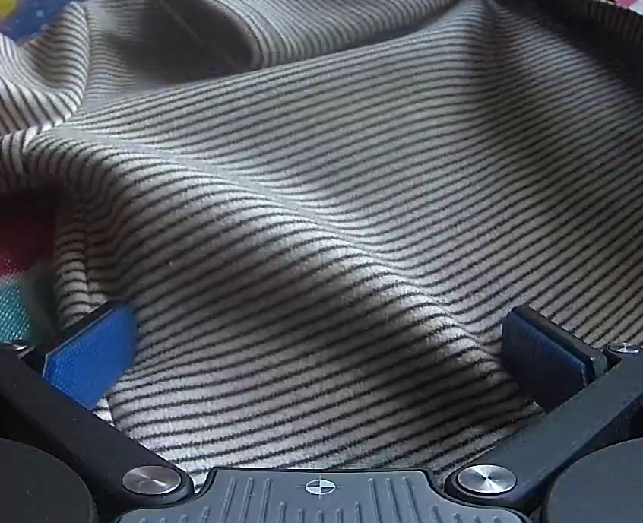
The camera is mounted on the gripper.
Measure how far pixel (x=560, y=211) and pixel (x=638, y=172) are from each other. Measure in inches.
Roughly 1.7 inches
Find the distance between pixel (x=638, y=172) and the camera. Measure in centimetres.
Roughly 20.2 centimetres
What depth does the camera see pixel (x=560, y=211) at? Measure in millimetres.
Roughly 193 millimetres
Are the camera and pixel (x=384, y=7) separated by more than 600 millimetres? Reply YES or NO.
NO
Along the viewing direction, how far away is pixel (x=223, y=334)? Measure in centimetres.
Roughly 15.6 centimetres
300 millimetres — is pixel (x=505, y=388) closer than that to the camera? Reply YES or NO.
YES
